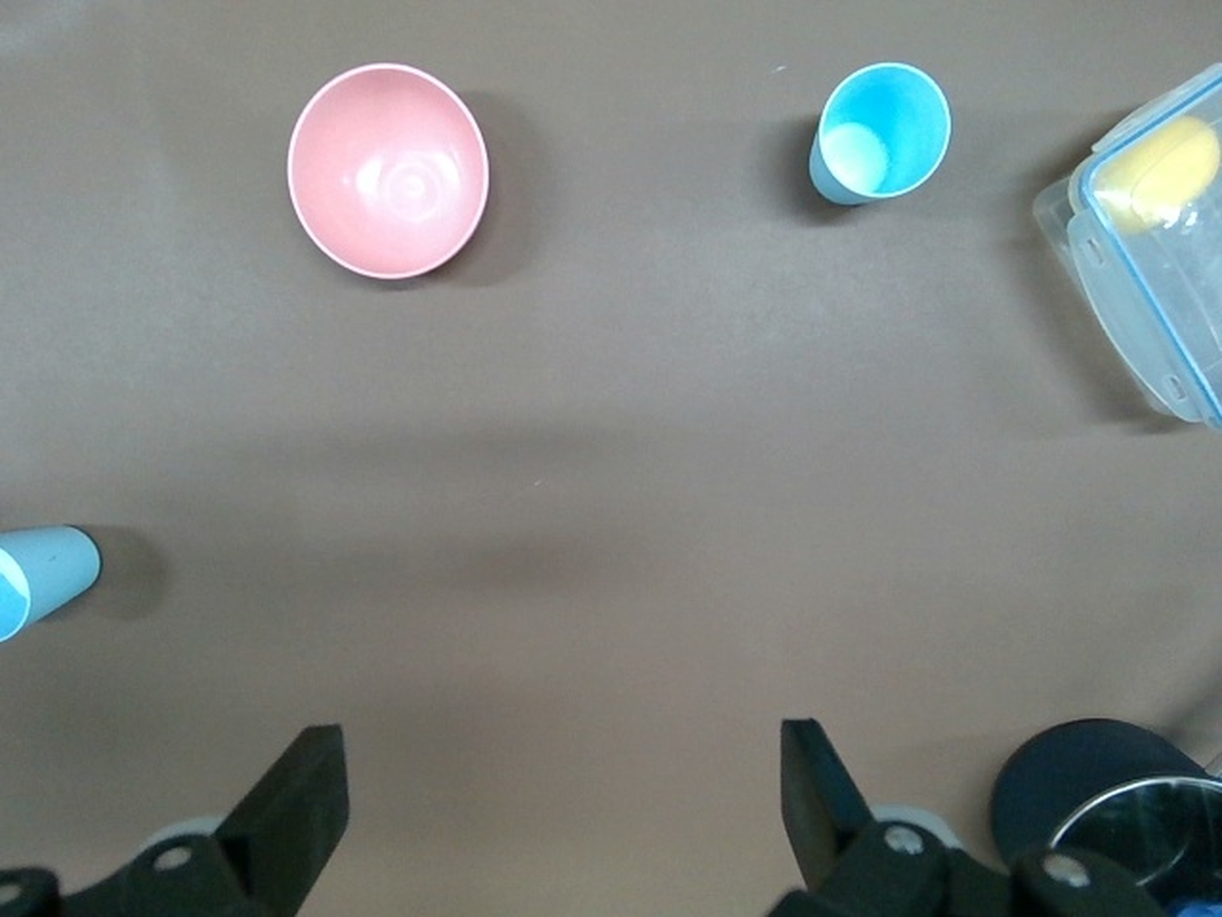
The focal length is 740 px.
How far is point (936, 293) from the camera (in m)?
0.53
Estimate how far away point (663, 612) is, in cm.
57.2
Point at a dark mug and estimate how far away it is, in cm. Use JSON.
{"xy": [1104, 788], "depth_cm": 49.6}
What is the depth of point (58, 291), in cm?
55.7
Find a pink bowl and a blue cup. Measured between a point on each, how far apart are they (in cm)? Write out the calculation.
Pink bowl: at (388, 157), depth ≈ 51.5 cm
Blue cup: at (884, 125), depth ≈ 48.7 cm
Offset in the image plane ≈ 33.8 cm
Depth offset = 51.5 - 48.7 = 2.8 cm
Total distance = √(offset in the image plane² + depth offset²) = √(33.8² + 2.8²) = 33.9 cm
